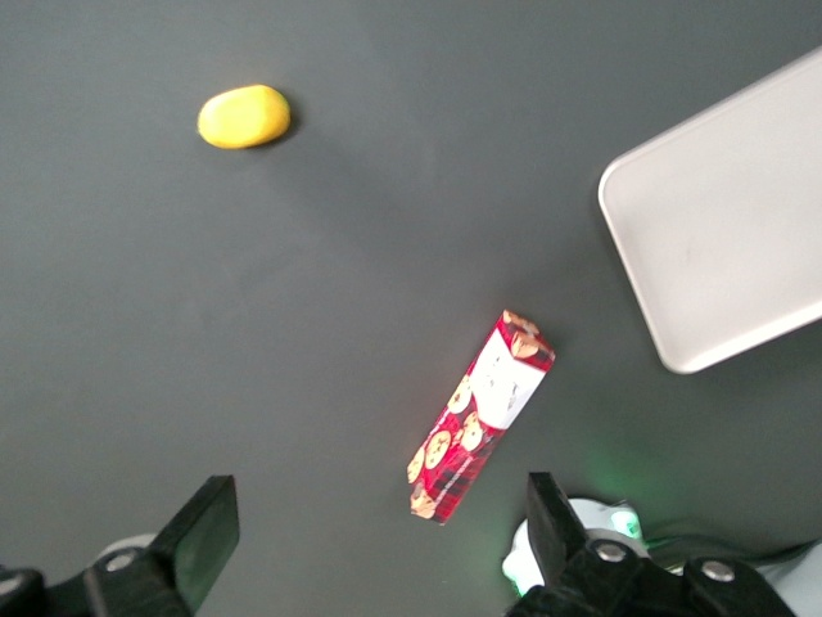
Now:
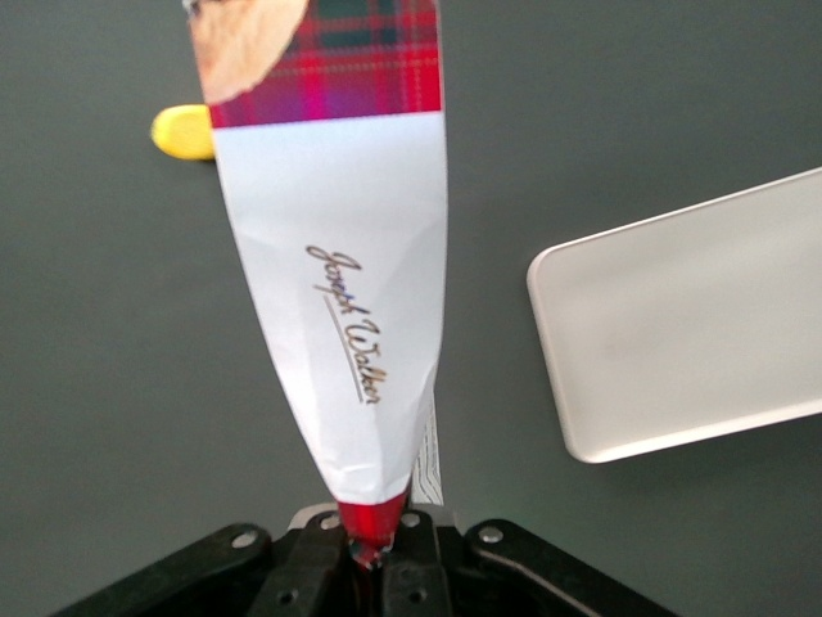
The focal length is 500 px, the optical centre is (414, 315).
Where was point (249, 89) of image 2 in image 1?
moved
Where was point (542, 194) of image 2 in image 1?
[576, 124]
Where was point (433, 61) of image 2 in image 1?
moved
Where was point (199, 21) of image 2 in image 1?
moved
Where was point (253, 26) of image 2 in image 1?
out of view
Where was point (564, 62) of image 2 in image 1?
out of view
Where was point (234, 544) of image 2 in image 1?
on the gripper
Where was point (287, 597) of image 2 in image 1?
on the gripper
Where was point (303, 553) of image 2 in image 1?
on the gripper
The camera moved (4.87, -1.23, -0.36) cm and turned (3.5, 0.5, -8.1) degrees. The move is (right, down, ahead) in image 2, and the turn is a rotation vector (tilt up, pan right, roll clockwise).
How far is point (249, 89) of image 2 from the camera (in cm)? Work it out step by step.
In image 1: it moved, so can't triangulate
Estimated depth ~ 7.4 cm
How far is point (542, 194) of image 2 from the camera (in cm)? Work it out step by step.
In image 1: (576, 124)
Lens distortion: small
Without the rotation = (576, 124) rotated by (-3.5, -0.5, 8.1) degrees = (591, 182)
Shift in x = 591 - 542 = 49 px
Pixels from centre = 591 - 414 = 177 px
Depth = (focal length * move right - pixels from centre * move ahead) / shift = (500 * 4.87 - 177 * (-0.36)) / 49 = (2435 - (-63.72)) / 49 = 2498.72 / 49 = 51.0 cm
